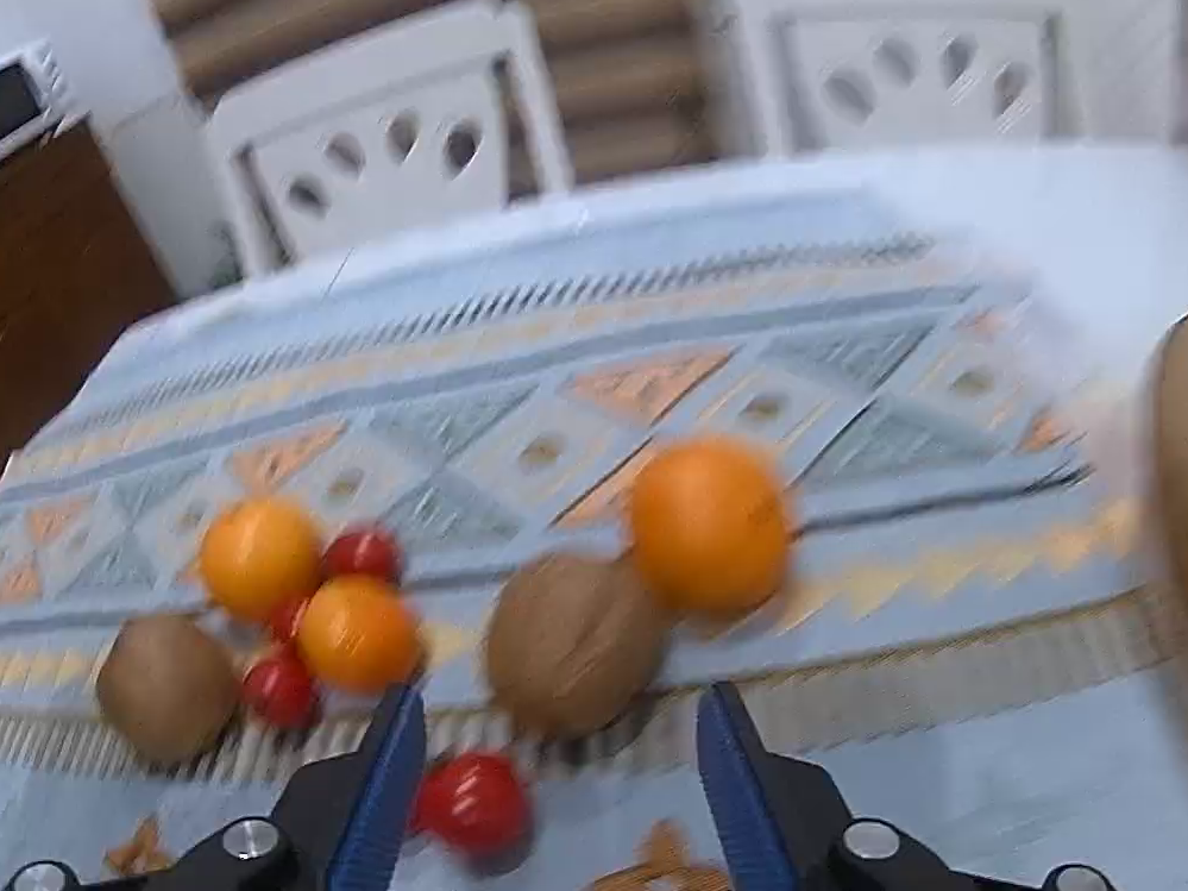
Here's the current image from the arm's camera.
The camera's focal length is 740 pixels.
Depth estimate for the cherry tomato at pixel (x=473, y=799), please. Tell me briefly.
I'd say 19.9 cm.

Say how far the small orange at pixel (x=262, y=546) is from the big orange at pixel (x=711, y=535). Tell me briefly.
roughly 17.9 cm

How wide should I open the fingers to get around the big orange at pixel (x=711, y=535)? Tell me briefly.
5.2 cm wide.

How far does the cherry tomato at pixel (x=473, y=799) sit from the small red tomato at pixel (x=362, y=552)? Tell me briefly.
12.6 cm

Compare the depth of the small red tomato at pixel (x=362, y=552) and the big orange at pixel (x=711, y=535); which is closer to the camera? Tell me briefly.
The closer one is the big orange.

